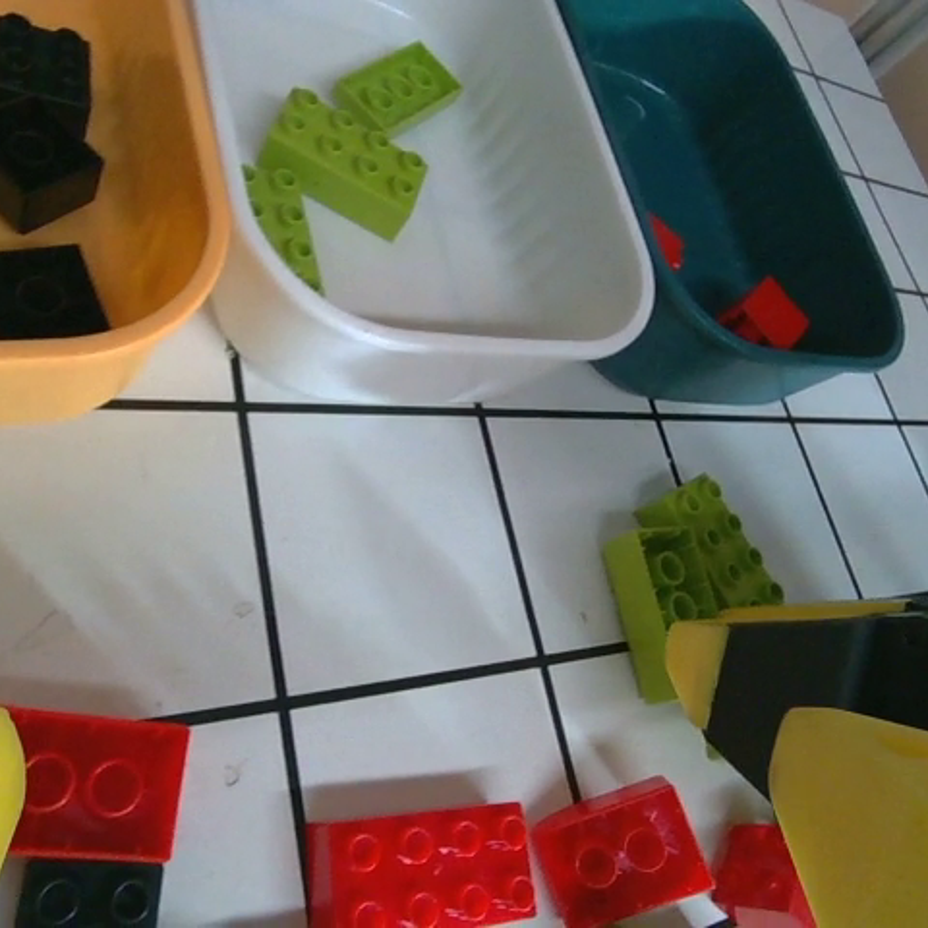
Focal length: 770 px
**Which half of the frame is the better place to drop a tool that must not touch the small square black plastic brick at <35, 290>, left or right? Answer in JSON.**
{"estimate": "right"}

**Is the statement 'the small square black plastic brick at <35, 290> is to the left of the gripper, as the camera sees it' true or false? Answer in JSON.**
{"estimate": "true"}

